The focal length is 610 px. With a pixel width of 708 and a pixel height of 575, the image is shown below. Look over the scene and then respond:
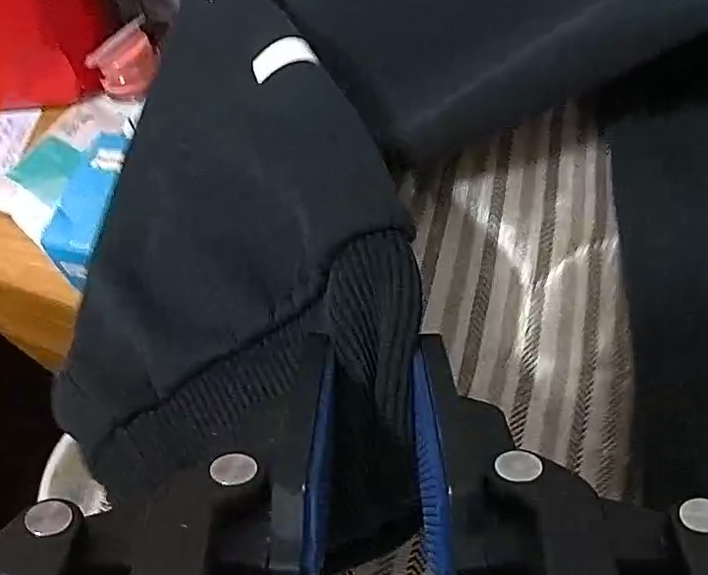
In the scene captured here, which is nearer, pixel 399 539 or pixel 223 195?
pixel 399 539

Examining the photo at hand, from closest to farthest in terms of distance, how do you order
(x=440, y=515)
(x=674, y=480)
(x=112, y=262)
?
1. (x=440, y=515)
2. (x=674, y=480)
3. (x=112, y=262)

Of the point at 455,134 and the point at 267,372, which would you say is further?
the point at 455,134

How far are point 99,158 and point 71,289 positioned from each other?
8.7 cm

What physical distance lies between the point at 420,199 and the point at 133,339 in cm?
8.8

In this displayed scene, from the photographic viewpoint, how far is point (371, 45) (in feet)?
0.589

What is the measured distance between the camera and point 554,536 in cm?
6.7

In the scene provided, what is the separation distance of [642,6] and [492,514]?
137mm

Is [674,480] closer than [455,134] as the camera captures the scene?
Yes

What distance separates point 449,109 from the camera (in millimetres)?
156

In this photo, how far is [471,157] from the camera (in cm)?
17.7

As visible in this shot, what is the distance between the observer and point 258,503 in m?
0.079

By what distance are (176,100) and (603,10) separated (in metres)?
0.133

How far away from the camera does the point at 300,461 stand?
8.5 cm

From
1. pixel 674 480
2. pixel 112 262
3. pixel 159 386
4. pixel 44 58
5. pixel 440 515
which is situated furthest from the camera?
pixel 44 58

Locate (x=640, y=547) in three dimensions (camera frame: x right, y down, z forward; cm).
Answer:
(3.7, 3.5, 6.8)

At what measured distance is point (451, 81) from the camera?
162mm

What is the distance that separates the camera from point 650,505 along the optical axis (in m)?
0.115

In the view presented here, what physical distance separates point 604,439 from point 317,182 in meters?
0.094

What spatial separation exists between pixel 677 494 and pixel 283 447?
0.281 feet

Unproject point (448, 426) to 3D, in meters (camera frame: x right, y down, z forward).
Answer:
(0.014, 0.022, 0.091)

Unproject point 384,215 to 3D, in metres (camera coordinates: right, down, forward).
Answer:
(0.007, -0.016, 0.135)

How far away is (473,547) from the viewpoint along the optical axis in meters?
0.071
